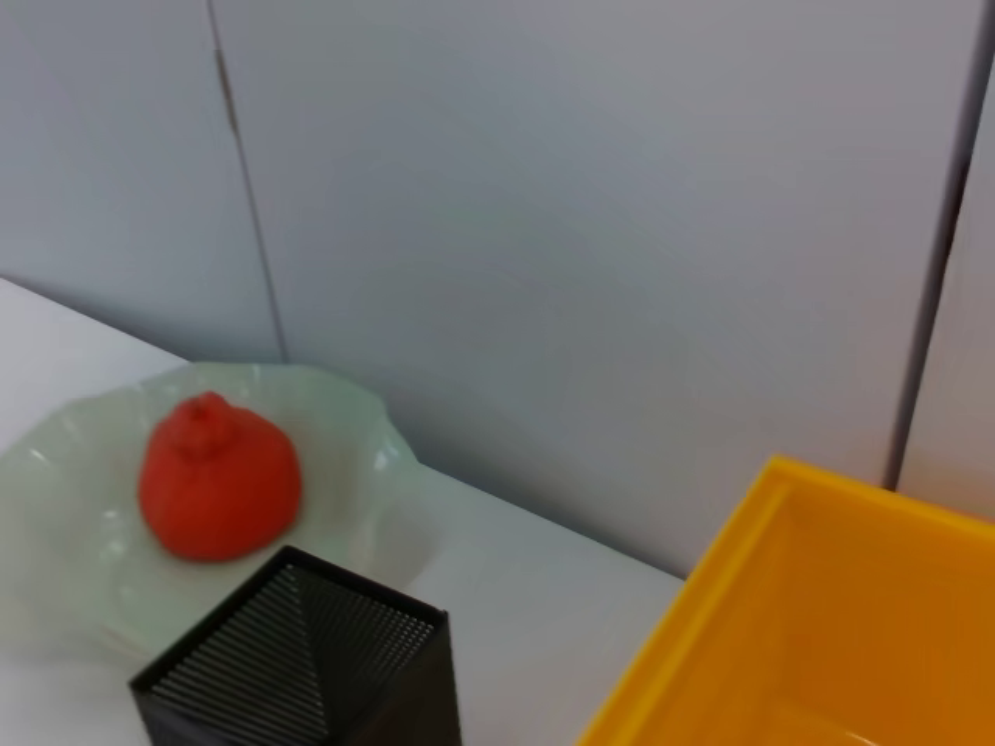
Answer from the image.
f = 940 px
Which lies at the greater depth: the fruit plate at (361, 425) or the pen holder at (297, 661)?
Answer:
fruit plate
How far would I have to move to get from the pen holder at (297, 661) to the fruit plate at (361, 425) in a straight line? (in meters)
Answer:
0.226
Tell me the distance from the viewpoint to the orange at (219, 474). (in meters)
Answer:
0.463
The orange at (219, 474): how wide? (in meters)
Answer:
0.082
